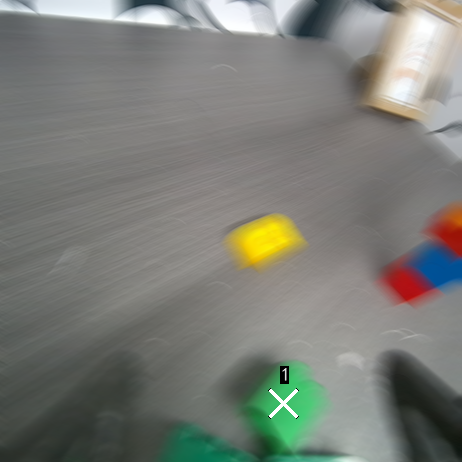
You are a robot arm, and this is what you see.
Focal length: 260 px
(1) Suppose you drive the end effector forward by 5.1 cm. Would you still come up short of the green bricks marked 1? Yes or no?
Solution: no
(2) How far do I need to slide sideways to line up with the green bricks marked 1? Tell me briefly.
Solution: That's 1.7 cm to the right.
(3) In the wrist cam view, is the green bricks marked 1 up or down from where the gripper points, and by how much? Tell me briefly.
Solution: Should be 8.0 cm down.
